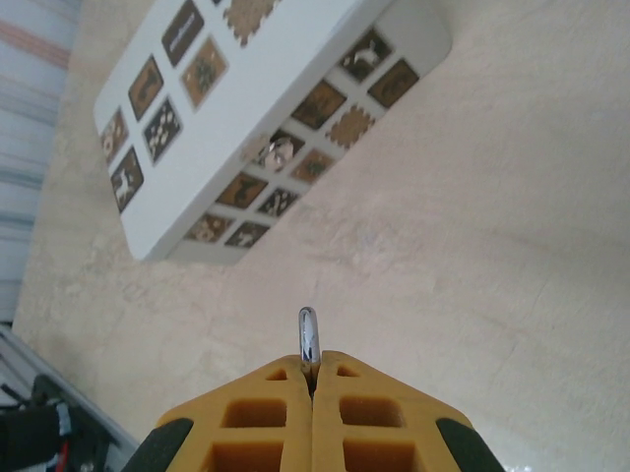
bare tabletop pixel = (472, 246)
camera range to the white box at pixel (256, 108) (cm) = 21.1
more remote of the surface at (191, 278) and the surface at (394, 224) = surface at (191, 278)
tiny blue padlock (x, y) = Not visible
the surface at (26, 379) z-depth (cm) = 56.0
